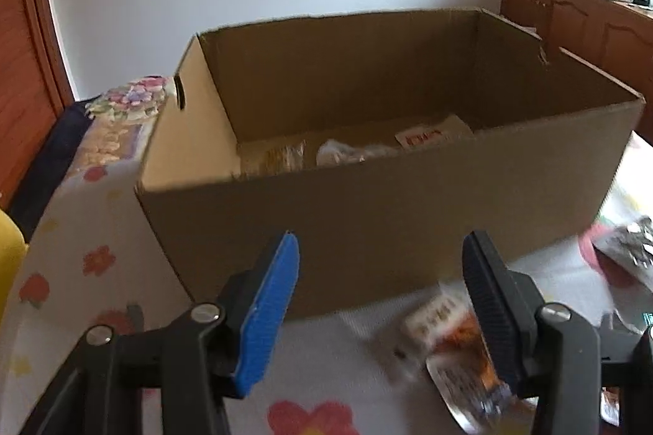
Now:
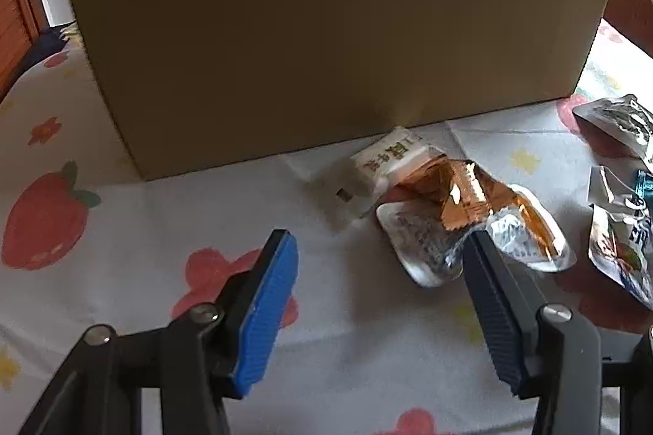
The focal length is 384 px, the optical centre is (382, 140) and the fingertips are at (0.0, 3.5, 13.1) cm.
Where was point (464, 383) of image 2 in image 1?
out of view
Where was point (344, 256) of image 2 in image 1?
[401, 405]
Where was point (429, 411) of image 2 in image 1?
out of view
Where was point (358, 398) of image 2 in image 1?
out of view
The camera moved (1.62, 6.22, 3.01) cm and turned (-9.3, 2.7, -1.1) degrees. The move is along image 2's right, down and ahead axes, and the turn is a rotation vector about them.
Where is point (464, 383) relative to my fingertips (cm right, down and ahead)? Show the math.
In image 1: out of view, so can't triangulate
Depth ≈ 12.1 cm
Right of the camera ≈ 3.1 cm
Down from the camera ≈ 9.2 cm
Offset = (right, down, depth) - fingertips = (3.1, 9.2, 12.1) - (0.0, 3.5, 13.1) = (3.1, 5.7, -1.0) cm
Would the fingertips close on that exact spot? no
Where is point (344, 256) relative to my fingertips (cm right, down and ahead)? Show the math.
In image 1: (401, 405)
Lens distortion: too large to triangulate
Depth ≈ 16.2 cm
Right of the camera ≈ -1.7 cm
Down from the camera ≈ 5.1 cm
Offset = (right, down, depth) - fingertips = (-1.7, 5.1, 16.2) - (0.0, 3.5, 13.1) = (-1.7, 1.6, 3.1) cm
Would the fingertips close on that exact spot? no
